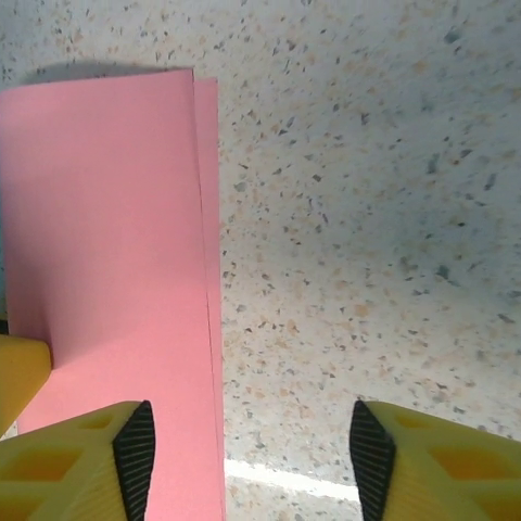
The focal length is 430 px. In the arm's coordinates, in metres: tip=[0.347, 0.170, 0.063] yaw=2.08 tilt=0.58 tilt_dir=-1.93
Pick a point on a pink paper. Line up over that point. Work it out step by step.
Pink paper: pixel (112, 268)
Where the gripper would land: (316, 362)
Gap right in the picture: about -0.085 m
Gap up in the picture: about 0.031 m
Picture right, in the arm's axes = (cos(yaw), sin(yaw)) = (cos(2.08), sin(2.08)) = (-0.487, 0.873)
Picture up, in the arm's axes = (-sin(yaw), cos(yaw)) = (-0.873, -0.487)
Move = gap right * picture right + gap up * picture up = -0.085 * (-0.487, 0.873) + 0.031 * (-0.873, -0.487) = (0.014, -0.089) m
Target = tip + move = (0.347, 0.170) + (0.014, -0.089) = (0.361, 0.081) m
Distance to move = sqrt(0.014^2 + (-0.089)^2) = 0.090 m
Lined up before moving (within 0.02 m)? 0.090 >= 0.02, so no
